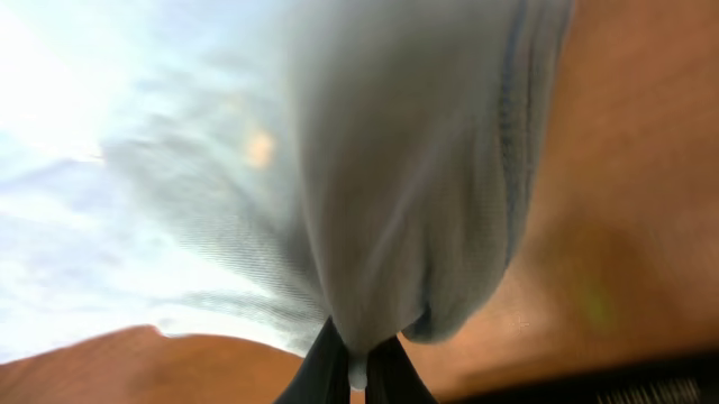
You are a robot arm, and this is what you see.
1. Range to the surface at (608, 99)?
Around 5.5 in.
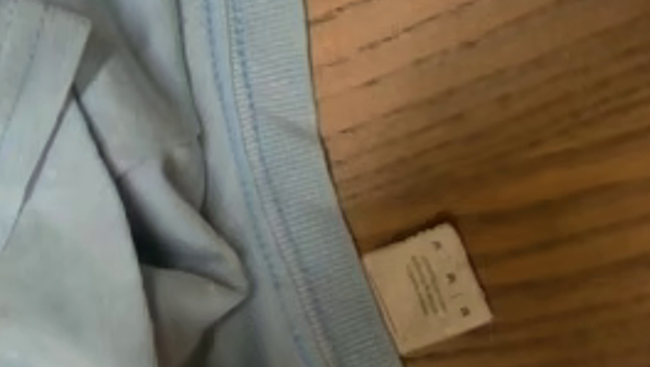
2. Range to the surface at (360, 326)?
Around 7.9 in.
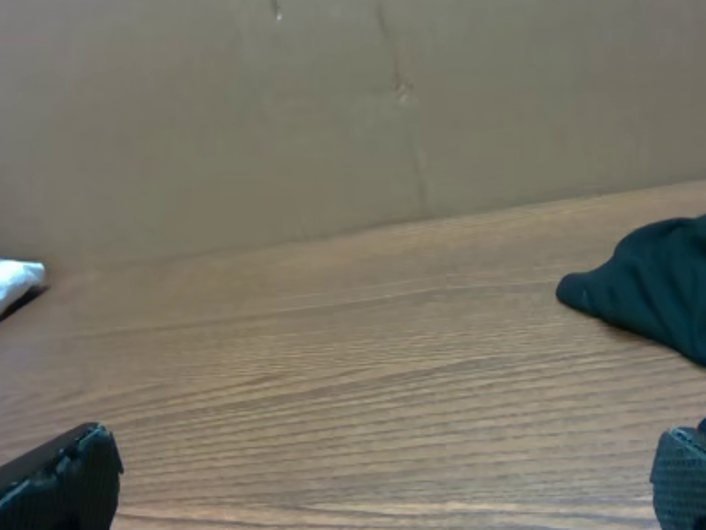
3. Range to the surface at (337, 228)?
Around 26.5 in.
